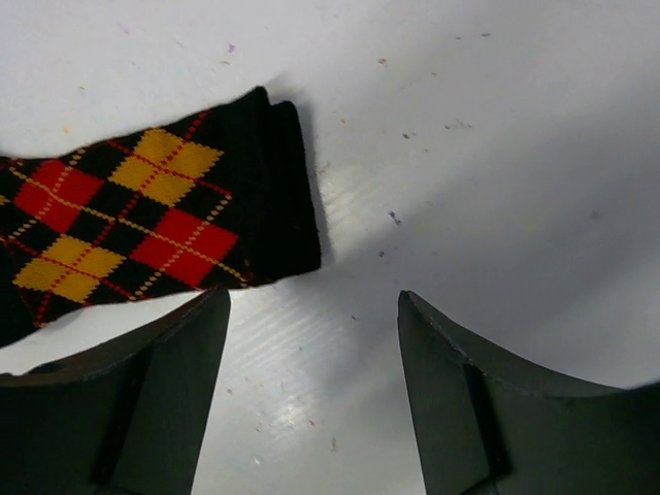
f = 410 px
### Is the gap between the camera and the cuff near [284, 186] smaller than 340 millimeters? Write 1 for yes and 0 for no.
1

### Less than 100 millimeters between the lens and the spot at [546, 322]? Write 1 for yes and 0 for no.
0

### What's the straight distance from the spot at [546, 322] over to the cuff near [284, 186]? Tell me briefly.
About 118 millimeters.

### Can you tell how far the spot at [149, 113] is from the camera? Tell me briefly.
Roughly 190 millimeters.

### the depth at the spot at [249, 284]? Tell me briefly.
Estimated at 176 millimeters.

### Roughly how far is the spot at [18, 154] from the spot at [249, 284] in the actual scene? Tell me briefly.
I get 149 millimeters.

### I'd like the distance from the camera to the spot at [18, 154]. Tell me briefly.
Somewhere near 211 millimeters.

### The spot at [312, 188] is how far from the spot at [165, 171]? Tell me briefly.
Estimated: 66 millimeters.

